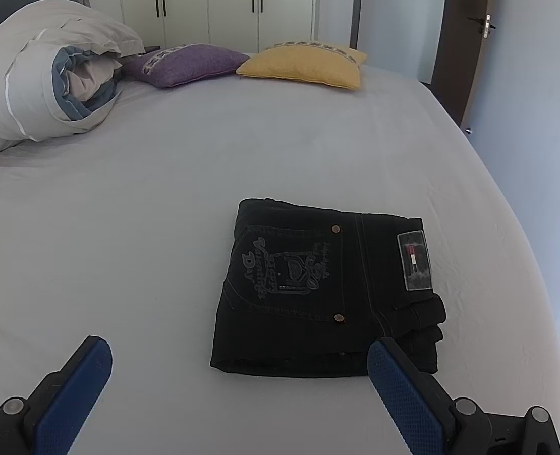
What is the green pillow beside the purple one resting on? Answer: That pillow is yellow, not green; it's on the bed.
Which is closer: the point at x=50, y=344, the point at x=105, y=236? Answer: the point at x=50, y=344
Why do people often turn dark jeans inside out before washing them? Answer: It helps keep the outside from fading and wearing.
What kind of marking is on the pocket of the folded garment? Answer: It has a stitched design with lettering and a picture-like emblem in a greyish thread.
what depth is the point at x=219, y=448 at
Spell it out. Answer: twenty-seven centimetres
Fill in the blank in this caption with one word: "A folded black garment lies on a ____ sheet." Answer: White
